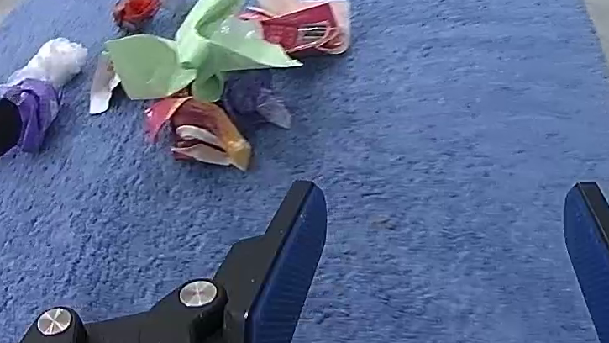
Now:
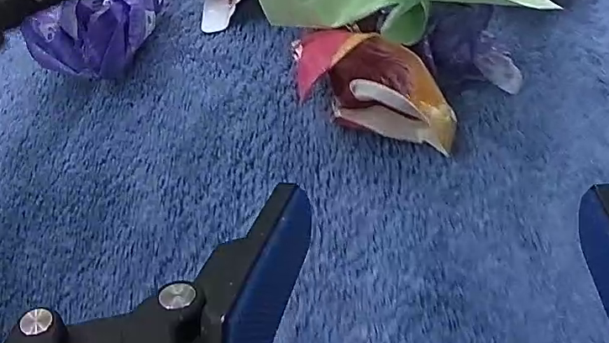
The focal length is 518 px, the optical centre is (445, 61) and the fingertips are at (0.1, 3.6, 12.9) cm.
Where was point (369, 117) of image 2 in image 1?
[195, 151]
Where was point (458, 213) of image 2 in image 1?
[251, 205]
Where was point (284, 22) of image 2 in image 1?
[138, 96]
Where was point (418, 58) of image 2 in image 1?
[222, 110]
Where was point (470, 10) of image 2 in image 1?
[249, 75]
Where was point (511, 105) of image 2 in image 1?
[286, 135]
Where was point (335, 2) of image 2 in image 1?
[167, 79]
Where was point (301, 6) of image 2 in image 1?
[146, 84]
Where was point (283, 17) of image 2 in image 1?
[137, 93]
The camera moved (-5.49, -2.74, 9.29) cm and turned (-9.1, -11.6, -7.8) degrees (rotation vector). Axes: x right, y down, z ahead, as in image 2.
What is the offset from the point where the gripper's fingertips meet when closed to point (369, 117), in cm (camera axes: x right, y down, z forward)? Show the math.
In image 1: (195, 151)
Lens distortion: too large to triangulate
Depth by eye ≈ 17.1 cm
Right of the camera = (x - centre x) × depth / focal length = (369 - 445) × 17.1 / 518 = -2.5 cm
Down from the camera = (y - centre y) × depth / focal length = (117 - 61) × 17.1 / 518 = 1.8 cm
Offset = (right, down, depth) - fingertips = (-2.5, 1.8, 17.1) - (0.1, 3.6, 12.9) = (-2.6, -1.8, 4.2) cm
Between the fingers? no
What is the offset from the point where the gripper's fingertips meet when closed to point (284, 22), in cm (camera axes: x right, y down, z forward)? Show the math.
In image 1: (138, 96)
Lens distortion: large, but it has little effect on this depth
With the camera's turn undone = (138, 96) rotated by (9.1, 11.6, 7.8) degrees = (268, -18)
Parallax in y = -18 - 22 = -40 px
Pixels from centre = -18 - 61 = -79 px
Depth = (focal length × move down - pixels from centre × move ahead) / parallax = (518 × (-2.74) - (-79) × 9.29) / (-40) = (-1419.32 - (-733.91)) / (-40) = -685.41 / (-40) = 17.1 cm
Right of the camera ≈ -5.5 cm
Down from the camera ≈ -1.3 cm
Offset = (right, down, depth) - fingertips = (-5.5, -1.3, 17.1) - (0.1, 3.6, 12.9) = (-5.6, -4.9, 4.2) cm
Between the fingers? no
